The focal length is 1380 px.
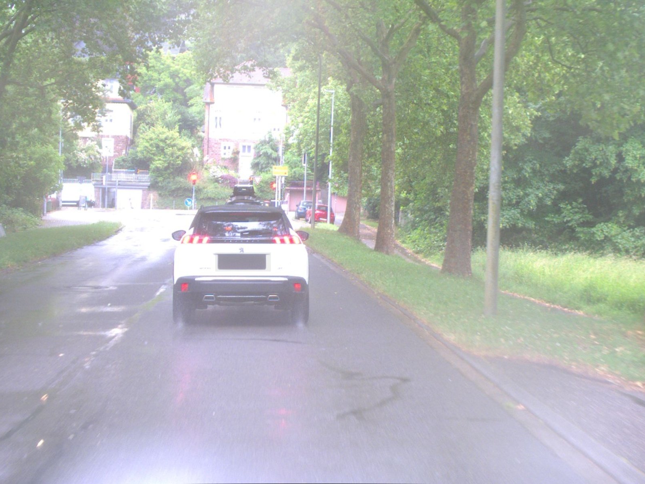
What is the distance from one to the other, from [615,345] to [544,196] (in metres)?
51.7

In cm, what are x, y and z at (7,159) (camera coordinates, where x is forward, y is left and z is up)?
(6071, 1388, 360)

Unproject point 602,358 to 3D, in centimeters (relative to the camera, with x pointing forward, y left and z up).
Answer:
(1415, -286, -118)

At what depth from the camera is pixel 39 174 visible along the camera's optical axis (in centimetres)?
7295

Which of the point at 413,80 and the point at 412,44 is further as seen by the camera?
the point at 413,80

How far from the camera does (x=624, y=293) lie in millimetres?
39073

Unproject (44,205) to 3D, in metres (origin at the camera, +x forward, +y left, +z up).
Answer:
(75.73, 15.30, 2.00)

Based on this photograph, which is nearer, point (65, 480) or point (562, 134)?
point (65, 480)

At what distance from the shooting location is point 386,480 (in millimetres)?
7802

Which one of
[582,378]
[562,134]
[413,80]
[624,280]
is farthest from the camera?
[562,134]

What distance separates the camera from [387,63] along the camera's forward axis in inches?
2059

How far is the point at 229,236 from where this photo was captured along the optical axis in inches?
664

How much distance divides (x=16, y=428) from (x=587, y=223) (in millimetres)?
63350

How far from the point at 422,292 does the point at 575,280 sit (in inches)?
977

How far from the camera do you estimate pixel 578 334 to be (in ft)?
51.6

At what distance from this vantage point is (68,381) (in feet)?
39.2

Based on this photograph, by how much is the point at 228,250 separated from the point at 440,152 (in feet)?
158

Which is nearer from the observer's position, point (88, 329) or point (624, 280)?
point (88, 329)

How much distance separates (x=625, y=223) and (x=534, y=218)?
5.05 metres

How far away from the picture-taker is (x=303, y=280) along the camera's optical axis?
16872mm

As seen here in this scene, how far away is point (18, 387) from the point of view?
452 inches

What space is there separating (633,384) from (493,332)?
7.68 feet

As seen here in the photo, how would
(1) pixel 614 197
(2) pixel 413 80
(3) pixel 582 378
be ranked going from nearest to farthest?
(3) pixel 582 378, (2) pixel 413 80, (1) pixel 614 197
